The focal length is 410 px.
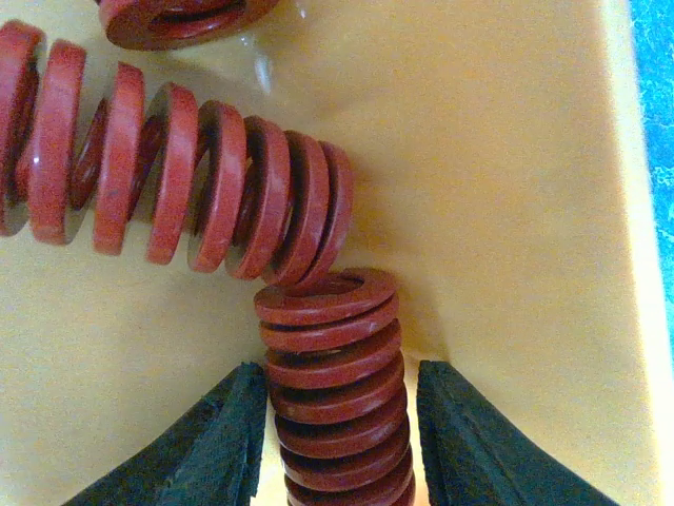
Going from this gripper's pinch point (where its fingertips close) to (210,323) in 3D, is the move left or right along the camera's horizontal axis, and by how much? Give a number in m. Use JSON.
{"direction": "left", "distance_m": 0.031}

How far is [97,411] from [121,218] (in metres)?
0.047

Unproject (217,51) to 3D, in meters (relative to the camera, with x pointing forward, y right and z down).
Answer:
(0.085, -0.026, -0.043)

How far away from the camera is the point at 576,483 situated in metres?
0.049

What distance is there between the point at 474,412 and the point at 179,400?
6.3cm

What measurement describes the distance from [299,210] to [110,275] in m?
0.042

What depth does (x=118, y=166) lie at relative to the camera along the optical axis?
5.8 centimetres

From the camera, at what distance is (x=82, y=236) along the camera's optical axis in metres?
0.078

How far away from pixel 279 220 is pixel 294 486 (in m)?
0.058

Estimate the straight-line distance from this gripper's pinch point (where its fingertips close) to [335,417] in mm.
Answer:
17

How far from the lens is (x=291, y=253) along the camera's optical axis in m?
0.073

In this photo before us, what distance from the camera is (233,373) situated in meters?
0.083

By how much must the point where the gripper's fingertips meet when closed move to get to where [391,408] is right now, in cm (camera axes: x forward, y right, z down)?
(-0.9, 0.9, -0.2)

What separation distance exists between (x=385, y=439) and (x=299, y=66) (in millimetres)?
81

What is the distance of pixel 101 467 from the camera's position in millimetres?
84

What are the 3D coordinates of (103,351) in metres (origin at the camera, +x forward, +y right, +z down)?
(0.082, -0.048, 0.019)

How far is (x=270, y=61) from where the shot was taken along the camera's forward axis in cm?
8.9

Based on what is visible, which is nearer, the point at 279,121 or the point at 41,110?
the point at 41,110

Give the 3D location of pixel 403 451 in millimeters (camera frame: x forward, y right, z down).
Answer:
(88, 13, 42)

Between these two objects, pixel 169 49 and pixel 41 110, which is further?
pixel 169 49

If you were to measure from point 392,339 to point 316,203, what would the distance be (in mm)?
34

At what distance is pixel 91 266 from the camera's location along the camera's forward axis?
79mm

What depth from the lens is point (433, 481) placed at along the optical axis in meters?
0.082
